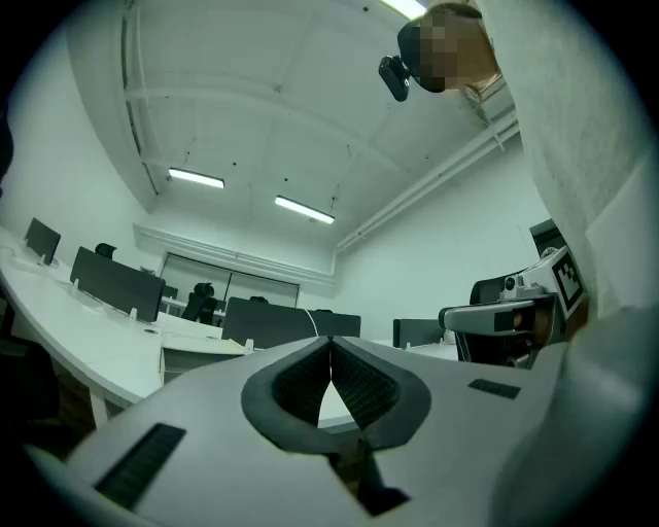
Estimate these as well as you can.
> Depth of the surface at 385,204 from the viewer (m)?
3.2
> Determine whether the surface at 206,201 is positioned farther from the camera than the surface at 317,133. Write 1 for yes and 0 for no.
1
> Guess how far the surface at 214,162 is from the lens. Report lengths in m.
2.4
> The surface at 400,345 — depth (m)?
1.0
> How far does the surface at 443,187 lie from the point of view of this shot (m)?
2.1
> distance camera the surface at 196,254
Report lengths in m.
3.0
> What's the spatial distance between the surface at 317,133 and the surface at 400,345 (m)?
2.8
